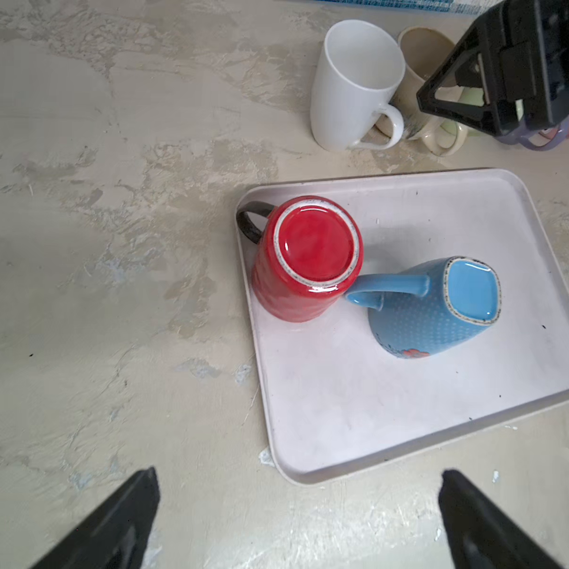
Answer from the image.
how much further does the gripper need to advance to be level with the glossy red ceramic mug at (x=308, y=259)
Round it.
15 cm in the pointing direction.

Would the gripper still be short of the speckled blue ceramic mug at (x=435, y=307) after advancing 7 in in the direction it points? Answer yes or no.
no

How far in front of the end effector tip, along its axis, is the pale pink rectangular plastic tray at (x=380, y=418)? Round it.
The pale pink rectangular plastic tray at (x=380, y=418) is 15 cm ahead.

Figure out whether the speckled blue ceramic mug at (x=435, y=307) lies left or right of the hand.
Hmm, right.

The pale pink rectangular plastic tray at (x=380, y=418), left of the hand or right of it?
That's right.

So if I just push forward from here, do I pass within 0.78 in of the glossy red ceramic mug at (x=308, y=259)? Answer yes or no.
yes

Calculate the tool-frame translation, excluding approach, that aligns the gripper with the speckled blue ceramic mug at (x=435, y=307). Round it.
The in-plane displacement from the gripper axis to the speckled blue ceramic mug at (x=435, y=307) amounts to 10 cm to the right and 4 cm down.

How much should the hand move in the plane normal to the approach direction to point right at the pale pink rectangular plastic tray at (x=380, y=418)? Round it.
The alignment correction needed for the pale pink rectangular plastic tray at (x=380, y=418) in the end effector's frame is 7 cm to the right and 16 cm down.

